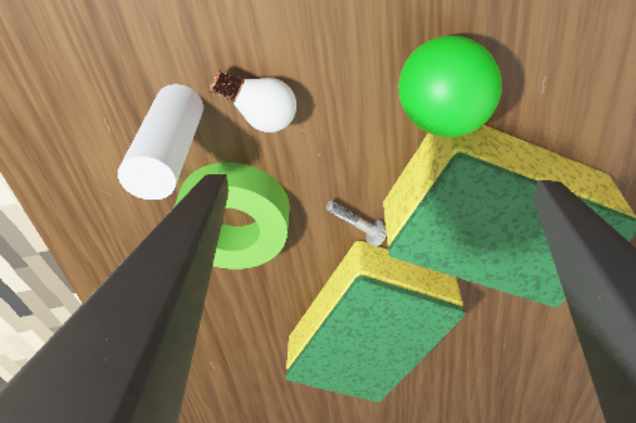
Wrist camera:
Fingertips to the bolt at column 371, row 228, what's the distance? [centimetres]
16.7 cm.
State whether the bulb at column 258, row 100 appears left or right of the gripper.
Left.
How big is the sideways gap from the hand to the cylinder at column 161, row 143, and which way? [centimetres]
Left by 8.3 cm.
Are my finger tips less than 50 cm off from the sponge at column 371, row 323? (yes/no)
Yes.
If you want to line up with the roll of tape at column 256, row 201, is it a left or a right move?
Left.
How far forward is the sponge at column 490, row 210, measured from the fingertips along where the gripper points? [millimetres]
82 mm.
